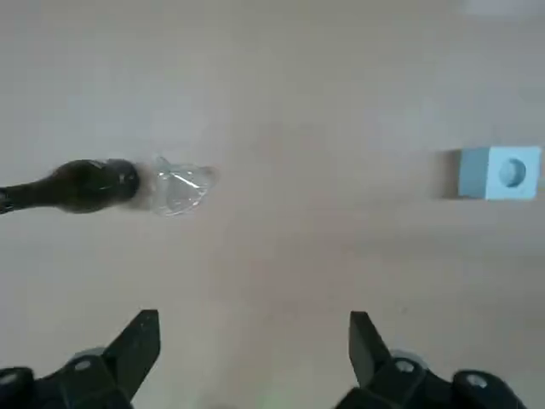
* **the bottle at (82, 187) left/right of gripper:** left
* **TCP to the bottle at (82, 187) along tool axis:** 32.7 centimetres
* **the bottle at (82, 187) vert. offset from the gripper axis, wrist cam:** up by 4.2 centimetres
